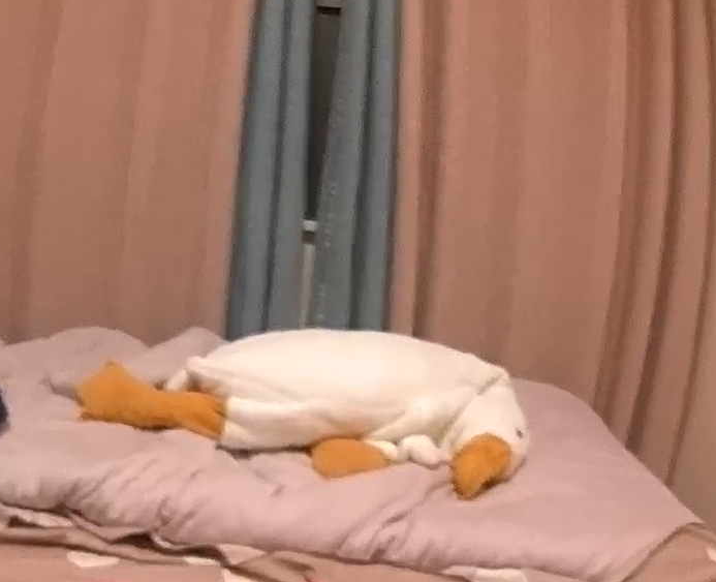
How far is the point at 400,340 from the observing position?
3.475ft

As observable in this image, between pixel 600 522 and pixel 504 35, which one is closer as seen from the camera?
pixel 600 522

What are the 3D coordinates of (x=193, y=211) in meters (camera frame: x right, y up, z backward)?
(-0.393, 0.203, -1.529)

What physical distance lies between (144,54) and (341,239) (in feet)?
2.269

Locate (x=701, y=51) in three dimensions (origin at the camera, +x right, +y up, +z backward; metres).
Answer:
(0.960, 0.711, -1.510)

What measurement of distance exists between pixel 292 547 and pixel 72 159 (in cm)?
123.0

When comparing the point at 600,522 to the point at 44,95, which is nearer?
the point at 600,522

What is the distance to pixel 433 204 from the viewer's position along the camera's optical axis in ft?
5.034

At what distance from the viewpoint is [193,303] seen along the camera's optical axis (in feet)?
5.059

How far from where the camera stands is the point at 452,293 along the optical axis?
1.534m

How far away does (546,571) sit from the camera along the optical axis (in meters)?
0.716

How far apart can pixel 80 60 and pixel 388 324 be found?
1.042 meters

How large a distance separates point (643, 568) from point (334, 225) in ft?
3.387

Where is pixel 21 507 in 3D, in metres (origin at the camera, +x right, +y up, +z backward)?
(-0.448, -0.276, -0.731)

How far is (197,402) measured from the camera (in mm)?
917

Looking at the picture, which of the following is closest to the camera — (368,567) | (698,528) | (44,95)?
(368,567)

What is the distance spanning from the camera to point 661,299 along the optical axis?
158.1 cm

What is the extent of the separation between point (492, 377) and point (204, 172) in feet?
2.806

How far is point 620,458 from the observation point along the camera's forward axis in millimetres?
1132

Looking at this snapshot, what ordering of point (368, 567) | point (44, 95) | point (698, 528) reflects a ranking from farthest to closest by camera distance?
1. point (44, 95)
2. point (698, 528)
3. point (368, 567)

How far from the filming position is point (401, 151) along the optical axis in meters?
1.498

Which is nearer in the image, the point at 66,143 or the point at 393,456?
the point at 393,456

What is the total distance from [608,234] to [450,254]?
16.30 inches
